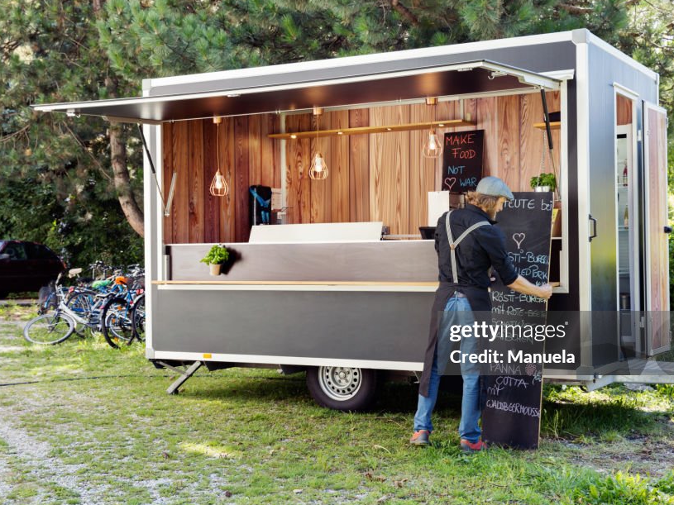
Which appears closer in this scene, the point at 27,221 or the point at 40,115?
the point at 40,115

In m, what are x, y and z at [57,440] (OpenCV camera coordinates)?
(-1.89, 1.27, 6.00)

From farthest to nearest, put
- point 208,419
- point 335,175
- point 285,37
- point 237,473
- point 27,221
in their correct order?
point 27,221
point 285,37
point 335,175
point 208,419
point 237,473

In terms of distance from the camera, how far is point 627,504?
14.3 ft

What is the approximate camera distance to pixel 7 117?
13824 mm

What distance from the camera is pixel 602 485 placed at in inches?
180

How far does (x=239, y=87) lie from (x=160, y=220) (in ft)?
4.22

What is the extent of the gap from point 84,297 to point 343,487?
24.1 feet

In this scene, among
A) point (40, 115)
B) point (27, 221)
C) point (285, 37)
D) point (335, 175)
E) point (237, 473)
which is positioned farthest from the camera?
point (27, 221)

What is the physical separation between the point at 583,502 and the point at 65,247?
14.7 metres

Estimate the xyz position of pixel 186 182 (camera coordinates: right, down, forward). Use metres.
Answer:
(-1.31, -0.61, 7.72)

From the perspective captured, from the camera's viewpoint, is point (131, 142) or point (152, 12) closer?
point (152, 12)

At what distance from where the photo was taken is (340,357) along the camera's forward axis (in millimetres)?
6520

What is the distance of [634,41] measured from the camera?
1087 centimetres

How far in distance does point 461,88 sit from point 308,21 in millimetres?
4472

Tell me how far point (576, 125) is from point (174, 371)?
466 centimetres

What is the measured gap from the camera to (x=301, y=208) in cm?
906

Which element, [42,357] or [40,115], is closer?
[42,357]

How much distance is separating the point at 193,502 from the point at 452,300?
1.96m

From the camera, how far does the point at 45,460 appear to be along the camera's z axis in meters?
5.45

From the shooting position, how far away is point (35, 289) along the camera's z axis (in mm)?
16101

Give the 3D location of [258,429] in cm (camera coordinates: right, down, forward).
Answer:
(-56, 126, 631)

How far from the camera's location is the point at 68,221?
695 inches
